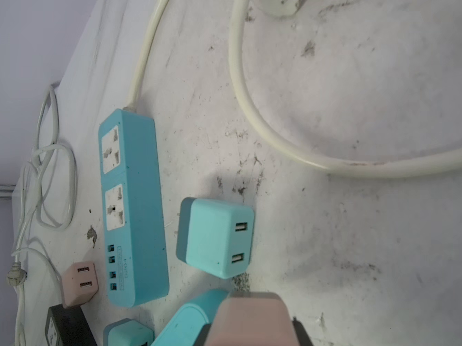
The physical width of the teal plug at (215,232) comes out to 4.8 centimeters.
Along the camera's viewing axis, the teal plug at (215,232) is 13.7 centimeters out.
